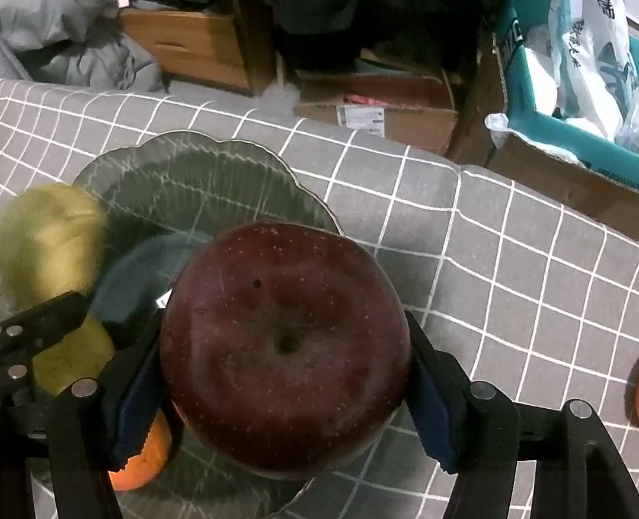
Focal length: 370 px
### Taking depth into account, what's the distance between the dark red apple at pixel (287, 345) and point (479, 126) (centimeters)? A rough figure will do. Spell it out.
Forty-five centimetres.

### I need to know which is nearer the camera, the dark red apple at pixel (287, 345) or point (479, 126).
The dark red apple at pixel (287, 345).

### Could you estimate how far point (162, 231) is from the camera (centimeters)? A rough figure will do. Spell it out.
Twenty-four centimetres.

